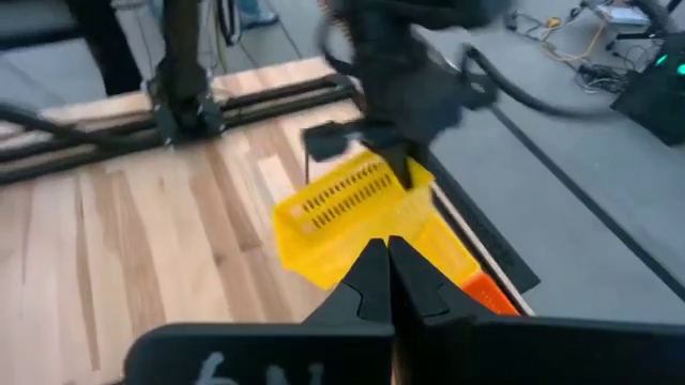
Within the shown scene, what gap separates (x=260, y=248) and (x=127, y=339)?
0.746 feet

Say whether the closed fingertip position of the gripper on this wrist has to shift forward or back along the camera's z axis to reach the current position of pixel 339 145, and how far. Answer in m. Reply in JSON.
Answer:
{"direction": "forward", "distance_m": 0.187}

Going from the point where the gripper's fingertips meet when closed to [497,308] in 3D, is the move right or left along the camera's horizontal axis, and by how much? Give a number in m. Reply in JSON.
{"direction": "right", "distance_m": 0.198}

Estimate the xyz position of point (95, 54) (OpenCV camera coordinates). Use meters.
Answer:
(-0.655, -0.370, 0.887)

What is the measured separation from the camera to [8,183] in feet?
2.014

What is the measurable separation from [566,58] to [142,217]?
3.228 m

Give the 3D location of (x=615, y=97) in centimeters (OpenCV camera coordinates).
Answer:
(196.3, -71.7, 249.3)

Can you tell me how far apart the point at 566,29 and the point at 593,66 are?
625mm

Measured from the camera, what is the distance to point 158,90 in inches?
25.93

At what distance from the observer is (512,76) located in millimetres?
2543

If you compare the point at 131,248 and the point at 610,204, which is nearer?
the point at 131,248

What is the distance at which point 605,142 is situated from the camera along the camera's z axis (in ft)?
7.212

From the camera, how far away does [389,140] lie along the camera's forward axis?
0.308 metres

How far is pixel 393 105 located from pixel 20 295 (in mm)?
614

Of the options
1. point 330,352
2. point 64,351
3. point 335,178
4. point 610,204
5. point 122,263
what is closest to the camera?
point 330,352

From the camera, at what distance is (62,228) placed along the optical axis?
0.578 metres

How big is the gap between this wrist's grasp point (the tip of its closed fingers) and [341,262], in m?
0.213

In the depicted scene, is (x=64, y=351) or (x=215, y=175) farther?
(x=215, y=175)

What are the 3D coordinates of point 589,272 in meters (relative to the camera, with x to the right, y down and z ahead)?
(1.153, 0.364, 1.629)

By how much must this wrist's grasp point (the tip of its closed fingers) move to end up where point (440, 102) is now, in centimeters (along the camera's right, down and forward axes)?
(6.1, -9.1, 15.7)

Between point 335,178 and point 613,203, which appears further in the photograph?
point 613,203

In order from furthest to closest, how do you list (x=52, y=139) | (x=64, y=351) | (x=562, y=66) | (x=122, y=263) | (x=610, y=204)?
(x=562, y=66)
(x=610, y=204)
(x=52, y=139)
(x=122, y=263)
(x=64, y=351)

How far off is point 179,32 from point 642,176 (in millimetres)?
2546

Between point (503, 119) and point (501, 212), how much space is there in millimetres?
770

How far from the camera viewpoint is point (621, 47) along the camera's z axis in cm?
285.5

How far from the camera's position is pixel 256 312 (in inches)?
20.90

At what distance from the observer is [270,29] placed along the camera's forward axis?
2628 millimetres
